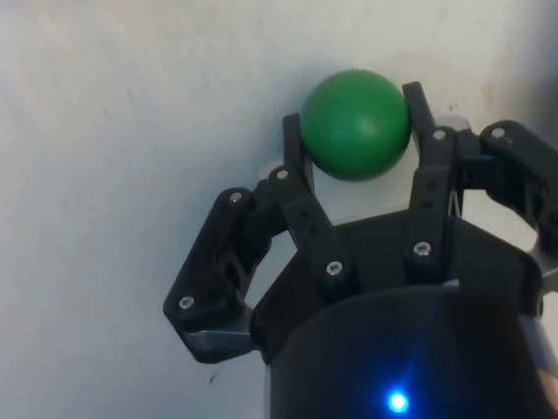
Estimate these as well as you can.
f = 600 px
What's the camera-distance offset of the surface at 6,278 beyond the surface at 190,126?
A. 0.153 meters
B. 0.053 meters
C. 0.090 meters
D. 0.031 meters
B.
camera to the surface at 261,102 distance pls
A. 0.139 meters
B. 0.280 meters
B.
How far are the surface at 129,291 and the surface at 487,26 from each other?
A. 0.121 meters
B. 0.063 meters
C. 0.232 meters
C.
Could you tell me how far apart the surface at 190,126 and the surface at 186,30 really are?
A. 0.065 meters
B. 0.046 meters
B.
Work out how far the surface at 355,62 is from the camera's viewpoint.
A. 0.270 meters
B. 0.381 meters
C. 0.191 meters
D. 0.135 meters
A.
